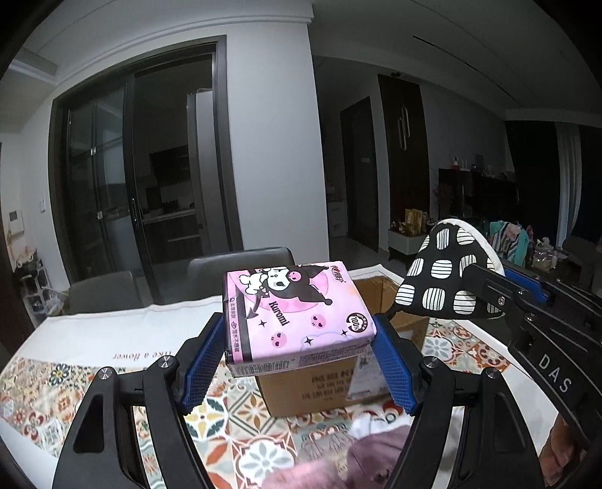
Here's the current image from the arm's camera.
[INFO] lens-to-pink tissue pack at x=295, y=310 distance: 4.0 in.
[INFO] 3D distance between the pink tissue pack at x=295, y=310 and pixel x=221, y=131: 57.5 in.
[INFO] spatial distance pixel x=396, y=197 to pixel x=420, y=311: 103.9 in.
[INFO] pixel x=364, y=77 distance to camera: 86.5 in.
[INFO] direct distance pixel x=461, y=227–pixel x=364, y=77: 122.9 in.
[INFO] pixel x=221, y=131 range from camera: 48.4 in.
